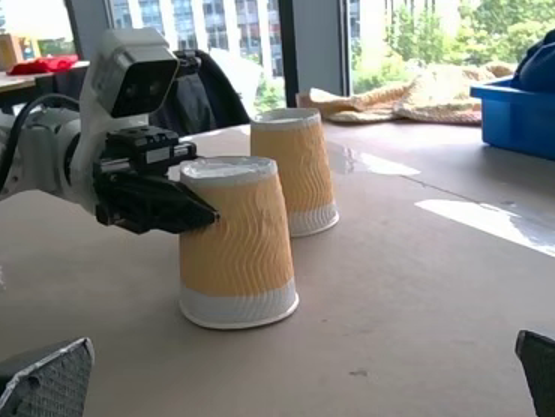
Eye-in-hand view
1. What's the physical length of the cup seen at (236, 261) (m)? Number only.
0.098
2. Does the cup seen at (236, 261) fit in 0.04 meters of space side to side? (yes/no)
no
3. depth of the cup seen at (236, 261)
(in m) Number only.
0.326
